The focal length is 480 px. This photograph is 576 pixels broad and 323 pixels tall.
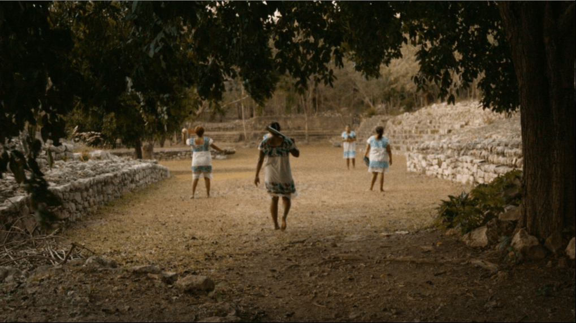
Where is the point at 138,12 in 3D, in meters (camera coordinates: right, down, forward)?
(-1.13, -1.12, 3.63)

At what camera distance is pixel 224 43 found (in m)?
6.30

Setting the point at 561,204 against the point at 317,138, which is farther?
the point at 317,138

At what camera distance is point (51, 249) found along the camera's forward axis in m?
5.50

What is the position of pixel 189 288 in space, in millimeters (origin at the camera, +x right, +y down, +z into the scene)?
(-920, 1189, 4500)

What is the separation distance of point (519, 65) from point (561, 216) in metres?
1.59

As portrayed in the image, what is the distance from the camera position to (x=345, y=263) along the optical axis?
5.73m

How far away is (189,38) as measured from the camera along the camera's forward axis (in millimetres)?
6727

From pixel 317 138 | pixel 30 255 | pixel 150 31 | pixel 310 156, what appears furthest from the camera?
pixel 317 138

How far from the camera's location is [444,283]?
4.74 m

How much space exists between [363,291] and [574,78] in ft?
9.76

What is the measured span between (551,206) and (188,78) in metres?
4.28

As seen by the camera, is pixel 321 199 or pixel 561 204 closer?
pixel 561 204

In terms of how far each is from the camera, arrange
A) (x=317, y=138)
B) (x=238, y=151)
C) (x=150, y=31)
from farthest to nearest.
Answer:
(x=317, y=138)
(x=238, y=151)
(x=150, y=31)

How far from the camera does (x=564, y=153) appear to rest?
4.70 m

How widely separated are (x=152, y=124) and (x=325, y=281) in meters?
2.77

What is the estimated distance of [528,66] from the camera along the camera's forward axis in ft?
15.8

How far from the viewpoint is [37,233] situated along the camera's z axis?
686 cm

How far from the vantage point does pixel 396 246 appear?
640 cm

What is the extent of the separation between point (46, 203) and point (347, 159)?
16.9 metres

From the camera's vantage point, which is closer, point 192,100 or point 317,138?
point 192,100

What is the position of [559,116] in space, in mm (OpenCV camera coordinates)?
(2629, -432, 4652)

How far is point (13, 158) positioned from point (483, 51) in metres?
7.03
